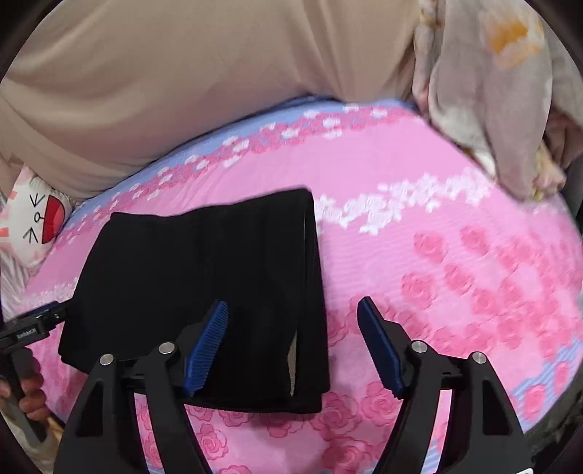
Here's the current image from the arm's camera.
[request] How far from the camera would you say the pink flowery bed at pixel (456, 292) is?
[reply] approximately 17.0 centimetres
[request] Estimate the distance that separates the black pants at pixel (204, 292) and the spot at (462, 353).
[reply] approximately 23.3 centimetres
